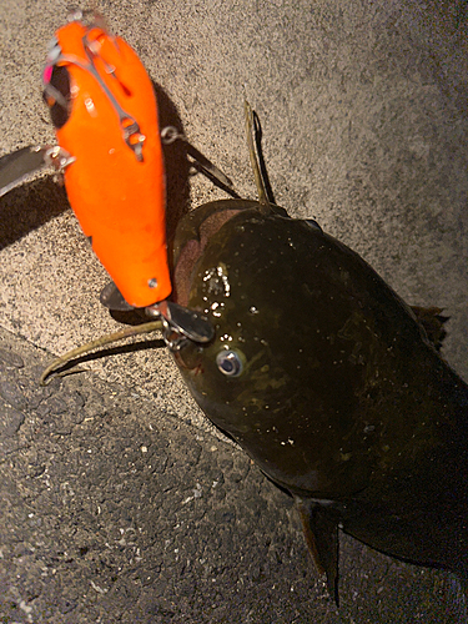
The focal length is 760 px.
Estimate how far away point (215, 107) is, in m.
0.334
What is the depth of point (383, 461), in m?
0.303
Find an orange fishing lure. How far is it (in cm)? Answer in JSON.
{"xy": [111, 154], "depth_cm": 23.9}
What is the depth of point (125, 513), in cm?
31.8
